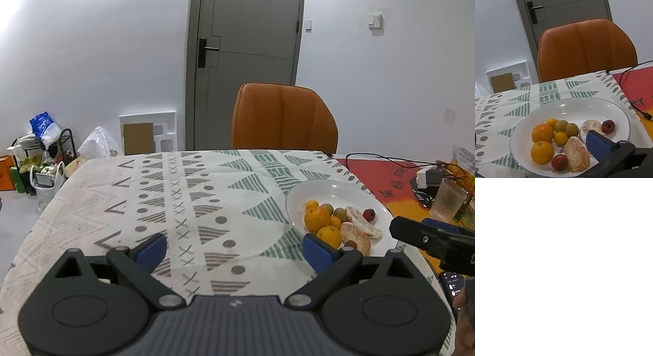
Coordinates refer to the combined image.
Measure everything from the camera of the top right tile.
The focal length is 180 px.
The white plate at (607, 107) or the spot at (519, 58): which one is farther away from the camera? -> the spot at (519, 58)
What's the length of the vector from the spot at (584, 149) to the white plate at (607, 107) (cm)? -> 11.0 centimetres
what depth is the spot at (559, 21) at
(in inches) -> 65.3 inches
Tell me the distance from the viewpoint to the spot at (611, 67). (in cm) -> 85.3 centimetres
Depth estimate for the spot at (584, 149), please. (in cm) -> 26.0 centimetres
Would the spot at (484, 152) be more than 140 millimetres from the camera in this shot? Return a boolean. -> true
